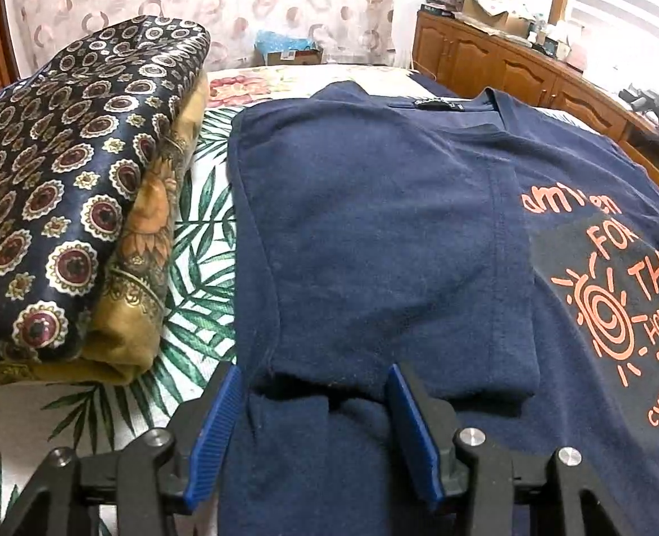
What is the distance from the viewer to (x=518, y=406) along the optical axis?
0.379ft

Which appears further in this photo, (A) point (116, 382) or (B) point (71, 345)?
(A) point (116, 382)

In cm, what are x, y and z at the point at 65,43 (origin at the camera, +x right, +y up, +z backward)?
(-140.6, 123.8, -116.2)

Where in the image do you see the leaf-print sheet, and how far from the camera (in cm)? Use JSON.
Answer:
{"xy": [196, 266], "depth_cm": 15.9}

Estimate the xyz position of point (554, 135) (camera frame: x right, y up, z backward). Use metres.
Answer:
(0.259, 0.153, -0.318)

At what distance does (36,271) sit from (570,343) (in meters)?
0.209

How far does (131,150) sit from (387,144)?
0.522 feet

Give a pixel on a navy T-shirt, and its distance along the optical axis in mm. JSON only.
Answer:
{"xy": [375, 243], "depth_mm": 157}

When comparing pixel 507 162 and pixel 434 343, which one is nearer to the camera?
pixel 434 343

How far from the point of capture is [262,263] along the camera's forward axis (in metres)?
0.147

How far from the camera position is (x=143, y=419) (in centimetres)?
10.7

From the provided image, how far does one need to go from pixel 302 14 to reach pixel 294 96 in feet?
3.523

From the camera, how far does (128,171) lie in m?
0.100

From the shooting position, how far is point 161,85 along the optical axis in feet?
0.435

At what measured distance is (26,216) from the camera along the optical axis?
0.239 feet

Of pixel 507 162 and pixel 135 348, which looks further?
pixel 507 162

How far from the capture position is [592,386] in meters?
0.122

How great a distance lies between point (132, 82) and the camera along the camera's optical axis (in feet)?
0.414

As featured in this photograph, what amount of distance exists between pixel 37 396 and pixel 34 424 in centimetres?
1.3
